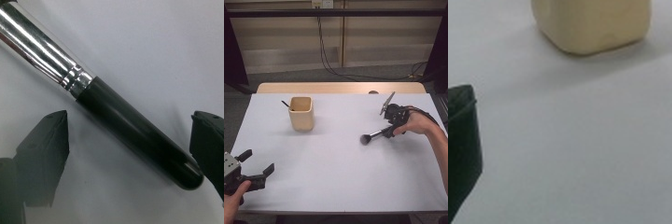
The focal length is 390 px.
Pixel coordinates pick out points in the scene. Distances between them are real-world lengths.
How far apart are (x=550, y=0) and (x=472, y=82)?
0.079m

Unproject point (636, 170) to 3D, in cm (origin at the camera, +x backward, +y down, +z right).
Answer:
(-21.2, 3.2, 4.2)

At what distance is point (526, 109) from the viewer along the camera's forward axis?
0.258 metres

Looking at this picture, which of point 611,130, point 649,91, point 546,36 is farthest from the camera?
point 546,36

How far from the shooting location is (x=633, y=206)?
0.195 meters

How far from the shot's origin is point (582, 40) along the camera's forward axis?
0.941 feet

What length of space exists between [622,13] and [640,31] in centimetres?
2.8

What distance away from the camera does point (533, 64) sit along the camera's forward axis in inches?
11.72

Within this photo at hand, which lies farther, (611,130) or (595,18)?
(595,18)

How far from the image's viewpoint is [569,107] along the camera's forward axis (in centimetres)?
25.6

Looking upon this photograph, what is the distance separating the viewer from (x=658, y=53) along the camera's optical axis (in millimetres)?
303

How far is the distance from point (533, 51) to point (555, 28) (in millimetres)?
30

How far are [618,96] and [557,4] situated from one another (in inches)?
3.11

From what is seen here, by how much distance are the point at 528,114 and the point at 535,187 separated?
5.8cm

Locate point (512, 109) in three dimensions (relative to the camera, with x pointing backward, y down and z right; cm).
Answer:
(-25.9, -0.2, -2.9)

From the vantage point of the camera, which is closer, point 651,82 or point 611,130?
point 611,130

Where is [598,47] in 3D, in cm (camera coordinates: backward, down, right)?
(-29.7, -4.9, 3.0)

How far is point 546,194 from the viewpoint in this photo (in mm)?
206

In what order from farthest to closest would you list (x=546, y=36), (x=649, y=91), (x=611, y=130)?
1. (x=546, y=36)
2. (x=649, y=91)
3. (x=611, y=130)

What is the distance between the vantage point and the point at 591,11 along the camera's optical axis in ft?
0.893

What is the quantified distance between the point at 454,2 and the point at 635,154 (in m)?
0.251

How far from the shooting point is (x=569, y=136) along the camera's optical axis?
23.6 centimetres
